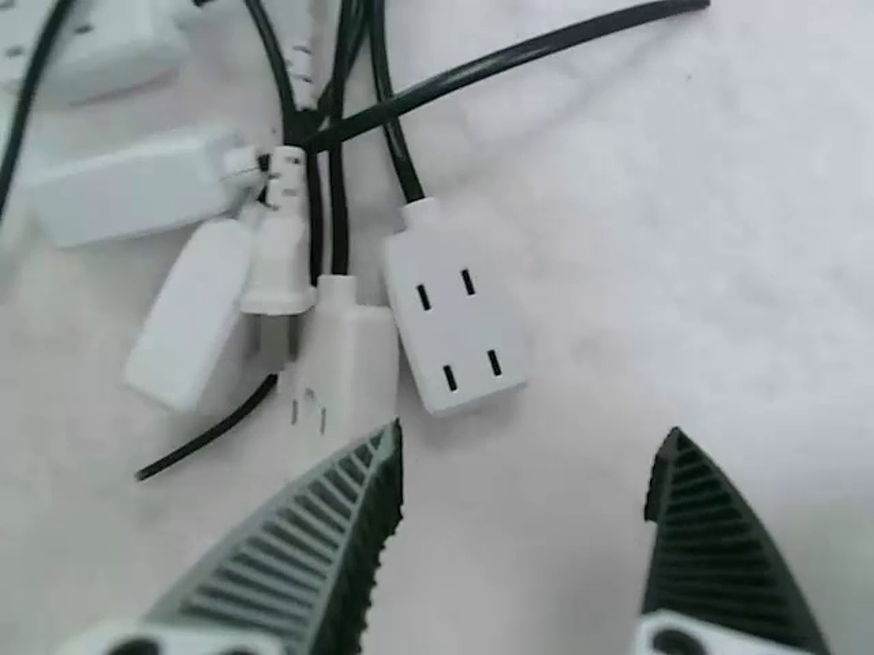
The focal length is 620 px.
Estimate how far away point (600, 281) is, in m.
0.18
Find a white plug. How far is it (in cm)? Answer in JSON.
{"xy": [462, 337], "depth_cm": 17.0}
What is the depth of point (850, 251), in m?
0.17
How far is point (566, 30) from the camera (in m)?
0.16
